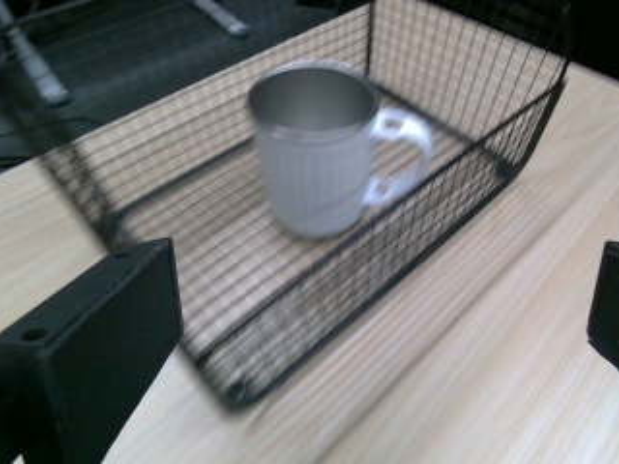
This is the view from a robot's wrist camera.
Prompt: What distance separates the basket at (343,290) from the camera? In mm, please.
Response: The distance between the lens and the basket at (343,290) is 306 mm.

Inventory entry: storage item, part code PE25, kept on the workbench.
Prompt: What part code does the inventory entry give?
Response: PE25

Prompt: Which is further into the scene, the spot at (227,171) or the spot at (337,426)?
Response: Comparing the spot at (337,426) and the spot at (227,171), the more distant object is the spot at (227,171).

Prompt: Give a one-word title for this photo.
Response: Mug

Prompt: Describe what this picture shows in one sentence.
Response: A light-coloured mug with a handle sits inside a black wire basket on a pale wooden table, with dark gripper jaws at the left and right edges.

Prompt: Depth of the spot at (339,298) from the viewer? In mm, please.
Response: The camera depth at the spot at (339,298) is 303 mm.

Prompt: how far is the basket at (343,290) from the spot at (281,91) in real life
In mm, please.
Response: Taking depth into account, the spot at (281,91) and the basket at (343,290) are 150 mm apart.

